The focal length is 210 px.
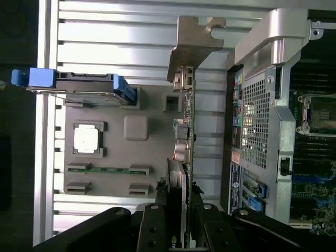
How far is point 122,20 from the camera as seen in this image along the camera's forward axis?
380mm

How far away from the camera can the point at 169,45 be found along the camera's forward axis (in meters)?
0.382

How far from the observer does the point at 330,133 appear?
36.8cm

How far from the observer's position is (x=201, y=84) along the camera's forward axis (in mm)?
385

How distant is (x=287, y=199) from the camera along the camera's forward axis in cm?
22.0

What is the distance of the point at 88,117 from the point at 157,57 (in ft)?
0.554

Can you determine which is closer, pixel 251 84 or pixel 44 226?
pixel 251 84

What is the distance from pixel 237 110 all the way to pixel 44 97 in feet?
1.144

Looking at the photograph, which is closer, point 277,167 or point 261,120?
point 277,167

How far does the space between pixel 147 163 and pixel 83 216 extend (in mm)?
159

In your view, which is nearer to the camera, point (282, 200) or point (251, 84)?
point (282, 200)

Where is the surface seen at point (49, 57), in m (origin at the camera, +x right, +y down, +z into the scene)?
(-0.217, -0.131, 0.379)

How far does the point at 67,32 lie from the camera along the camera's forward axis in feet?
1.242

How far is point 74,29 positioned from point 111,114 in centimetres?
17.2

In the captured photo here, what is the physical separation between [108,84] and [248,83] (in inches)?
8.08

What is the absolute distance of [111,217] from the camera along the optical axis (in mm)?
95

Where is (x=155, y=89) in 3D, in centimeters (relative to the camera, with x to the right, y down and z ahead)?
(-2.2, -7.1, 37.8)

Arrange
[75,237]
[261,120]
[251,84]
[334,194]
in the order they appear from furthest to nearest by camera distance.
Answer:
1. [334,194]
2. [251,84]
3. [261,120]
4. [75,237]

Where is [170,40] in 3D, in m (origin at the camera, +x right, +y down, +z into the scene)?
(0.005, -0.163, 0.382)

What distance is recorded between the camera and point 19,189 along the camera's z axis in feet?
4.003

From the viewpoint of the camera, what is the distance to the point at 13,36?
1.207m

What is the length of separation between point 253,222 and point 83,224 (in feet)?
0.248

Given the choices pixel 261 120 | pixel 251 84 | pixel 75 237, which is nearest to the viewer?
pixel 75 237
